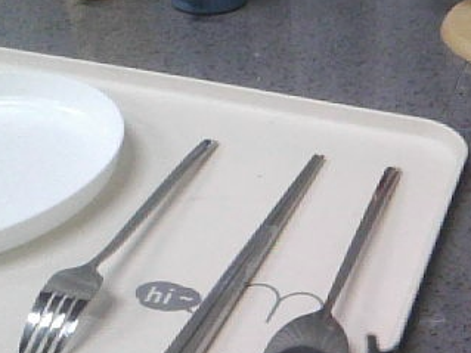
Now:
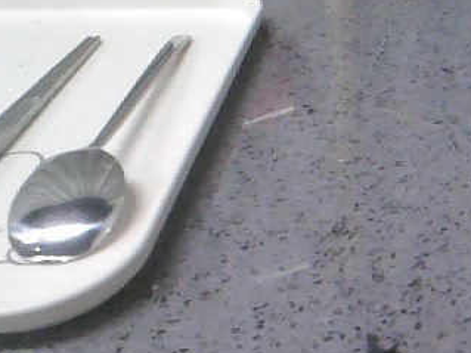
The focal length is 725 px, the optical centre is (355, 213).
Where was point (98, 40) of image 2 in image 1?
[322, 159]
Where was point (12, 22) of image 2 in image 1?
[251, 120]
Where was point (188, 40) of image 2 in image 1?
[399, 174]
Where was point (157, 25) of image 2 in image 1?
[373, 149]
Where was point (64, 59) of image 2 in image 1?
[295, 179]
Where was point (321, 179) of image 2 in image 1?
out of view
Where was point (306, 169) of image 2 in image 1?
out of view
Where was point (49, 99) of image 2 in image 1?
[282, 224]
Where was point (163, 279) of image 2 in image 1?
out of view
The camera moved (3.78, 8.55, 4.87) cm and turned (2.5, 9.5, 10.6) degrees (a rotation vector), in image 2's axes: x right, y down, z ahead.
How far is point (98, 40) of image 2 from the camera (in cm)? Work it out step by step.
Match in image 1: (322, 159)
Lens distortion: small
With the camera's turn undone = (322, 159) rotated by (-2.5, -9.5, -10.6) degrees = (194, 208)
Parallax in y = 208 - 40 = 168 px
Pixels from centre = 208 - 213 = -5 px
Depth = (focal length * move down - pixels from centre * move ahead) / parallax = (725 * 8.55 - (-5) * 4.87) / 168 = (6198.75 - (-24.35)) / 168 = 6223.1 / 168 = 37.0 cm
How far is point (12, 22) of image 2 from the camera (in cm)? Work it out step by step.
Match in image 1: (251, 120)
Lens distortion: small
With the camera's turn undone = (251, 120) rotated by (-2.5, -9.5, -10.6) degrees = (112, 182)
Parallax in y = 182 - 22 = 160 px
Pixels from centre = 182 - 213 = -31 px
Depth = (focal length * move down - pixels from centre * move ahead) / parallax = (725 * 8.55 - (-31) * 4.87) / 160 = (6198.75 - (-150.97)) / 160 = 6349.72 / 160 = 39.7 cm
